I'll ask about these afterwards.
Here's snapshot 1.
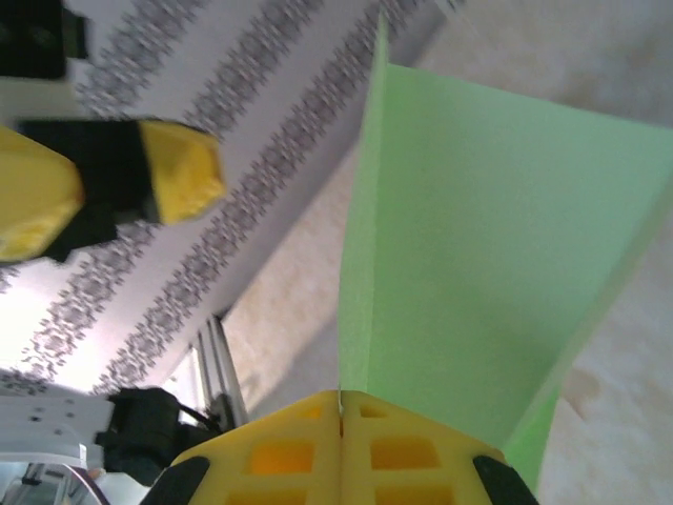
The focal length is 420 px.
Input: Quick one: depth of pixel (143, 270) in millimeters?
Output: 707 millimetres.
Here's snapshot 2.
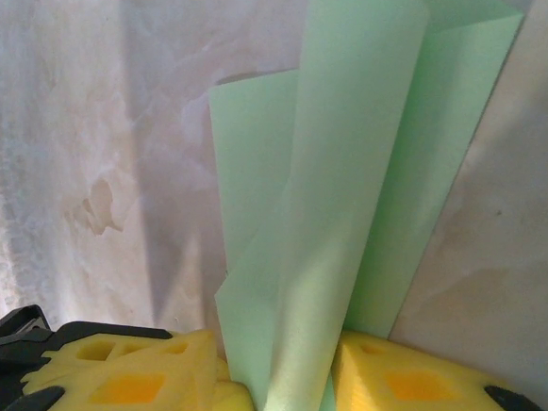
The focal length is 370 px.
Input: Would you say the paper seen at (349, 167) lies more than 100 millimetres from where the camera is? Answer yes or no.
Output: No.
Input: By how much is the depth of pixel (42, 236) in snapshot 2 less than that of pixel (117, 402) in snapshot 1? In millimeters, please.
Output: 176 millimetres.
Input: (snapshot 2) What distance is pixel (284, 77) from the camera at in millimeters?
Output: 91 millimetres.
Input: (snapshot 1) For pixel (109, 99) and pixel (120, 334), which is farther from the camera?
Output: Pixel (120, 334).
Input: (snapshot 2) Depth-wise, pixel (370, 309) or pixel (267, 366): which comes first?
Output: Pixel (370, 309).
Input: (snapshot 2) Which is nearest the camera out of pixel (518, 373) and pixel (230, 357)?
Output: Pixel (518, 373).
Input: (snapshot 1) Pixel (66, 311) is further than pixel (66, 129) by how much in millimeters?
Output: 472 millimetres.
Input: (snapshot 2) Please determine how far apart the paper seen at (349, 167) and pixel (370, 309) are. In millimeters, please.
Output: 36 millimetres.
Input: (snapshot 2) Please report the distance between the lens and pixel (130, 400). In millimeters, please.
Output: 71 millimetres.
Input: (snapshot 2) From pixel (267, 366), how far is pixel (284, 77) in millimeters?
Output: 81 millimetres.
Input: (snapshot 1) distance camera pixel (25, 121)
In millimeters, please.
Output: 197 millimetres.
